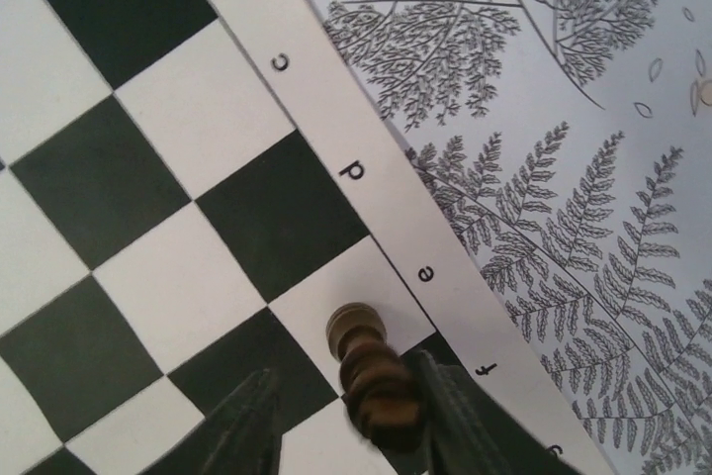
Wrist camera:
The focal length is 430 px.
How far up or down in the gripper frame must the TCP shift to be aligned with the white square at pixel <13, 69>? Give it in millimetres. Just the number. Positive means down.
-65
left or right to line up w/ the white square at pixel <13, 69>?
left
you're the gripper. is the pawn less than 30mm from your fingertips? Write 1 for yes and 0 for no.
1
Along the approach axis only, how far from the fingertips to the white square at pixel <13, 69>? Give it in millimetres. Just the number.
51
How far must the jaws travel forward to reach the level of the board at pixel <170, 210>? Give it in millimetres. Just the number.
41
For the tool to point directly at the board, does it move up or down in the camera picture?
up
